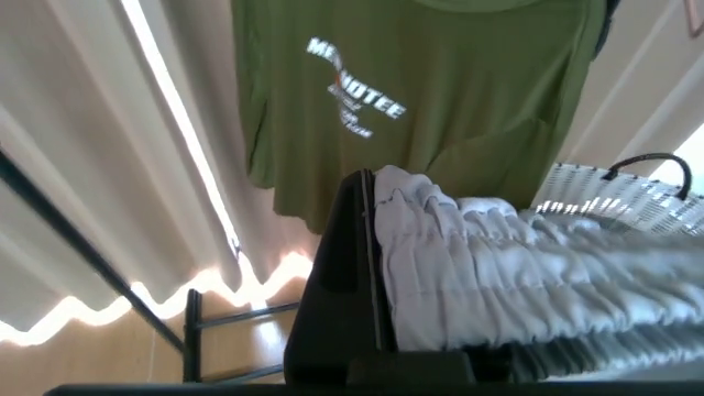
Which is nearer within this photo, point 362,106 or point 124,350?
point 362,106

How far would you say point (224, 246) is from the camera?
2.979 ft

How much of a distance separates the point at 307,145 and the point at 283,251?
0.564m

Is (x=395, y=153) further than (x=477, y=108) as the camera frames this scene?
Yes

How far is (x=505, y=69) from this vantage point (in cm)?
30.7

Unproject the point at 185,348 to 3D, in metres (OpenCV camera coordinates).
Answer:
(-0.417, 0.386, 0.923)

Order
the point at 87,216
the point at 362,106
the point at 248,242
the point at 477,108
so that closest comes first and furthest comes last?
1. the point at 477,108
2. the point at 362,106
3. the point at 87,216
4. the point at 248,242

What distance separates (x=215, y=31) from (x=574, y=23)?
479 millimetres

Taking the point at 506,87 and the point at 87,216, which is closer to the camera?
the point at 506,87

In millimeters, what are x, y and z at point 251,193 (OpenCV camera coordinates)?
(-217, -10, 815)

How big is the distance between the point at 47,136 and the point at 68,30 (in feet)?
0.600

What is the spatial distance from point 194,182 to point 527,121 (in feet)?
2.037

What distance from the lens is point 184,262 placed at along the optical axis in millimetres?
1009

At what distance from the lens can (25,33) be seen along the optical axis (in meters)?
0.505

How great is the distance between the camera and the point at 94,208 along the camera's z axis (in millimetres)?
728

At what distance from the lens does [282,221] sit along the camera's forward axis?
95.0 cm

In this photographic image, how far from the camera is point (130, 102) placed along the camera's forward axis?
1.978 feet

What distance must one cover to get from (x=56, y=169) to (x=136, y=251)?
0.290 meters

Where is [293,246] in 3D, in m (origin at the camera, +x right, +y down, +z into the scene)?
(-0.159, 0.143, 1.049)

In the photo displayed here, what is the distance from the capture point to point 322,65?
44.9 centimetres

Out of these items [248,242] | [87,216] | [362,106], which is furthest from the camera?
[248,242]

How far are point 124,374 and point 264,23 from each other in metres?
0.961

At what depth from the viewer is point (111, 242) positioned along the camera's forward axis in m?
0.811
